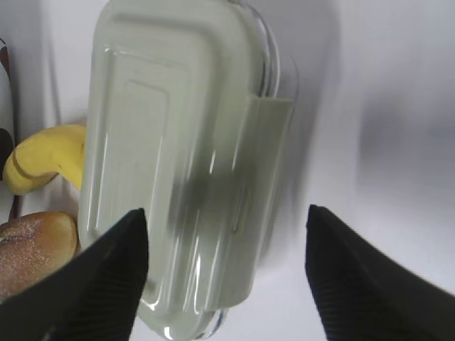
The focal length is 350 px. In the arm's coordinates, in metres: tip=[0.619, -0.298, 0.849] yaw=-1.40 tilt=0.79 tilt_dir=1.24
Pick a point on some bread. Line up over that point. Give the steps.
Bread: at (38, 241)
Going straight down, the gripper lands at: (251, 222)
Offset right in the picture ≈ -0.216 m
Offset up in the picture ≈ -0.053 m
Picture right, in the arm's axes = (cos(yaw), sin(yaw)) = (cos(-1.40), sin(-1.40)) = (0.170, -0.985)
Picture up, in the arm's axes = (-sin(yaw), cos(yaw)) = (0.985, 0.170)
Move = offset right × picture right + offset up × picture up = -0.216 × (0.170, -0.985) + (-0.053) × (0.985, 0.170) = (-0.089, 0.204) m
Goal = tip + move = (0.619, -0.298) + (-0.089, 0.204) = (0.530, -0.094) m
Distance to move = √((-0.089)² + 0.204²) = 0.223 m
Lined up before moving (within 0.02 m)? 0.223 ≥ 0.02, so no
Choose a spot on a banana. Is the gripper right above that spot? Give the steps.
Banana: at (52, 152)
Going straight down, the gripper lands at: (251, 222)
Offset right in the picture ≈ -0.181 m
Offset up in the picture ≈ 0.019 m
Picture right, in the arm's axes = (cos(yaw), sin(yaw)) = (cos(-1.40), sin(-1.40)) = (0.170, -0.985)
Picture up, in the arm's axes = (-sin(yaw), cos(yaw)) = (0.985, 0.170)
Move = offset right × picture right + offset up × picture up = -0.181 × (0.170, -0.985) + 0.019 × (0.985, 0.170) = (-0.012, 0.182) m
Goal = tip + move = (0.619, -0.298) + (-0.012, 0.182) = (0.607, -0.116) m
Distance to move = √((-0.012)² + 0.182²) = 0.182 m
Lined up (within 0.02 m)? 0.182 ≥ 0.02, so no
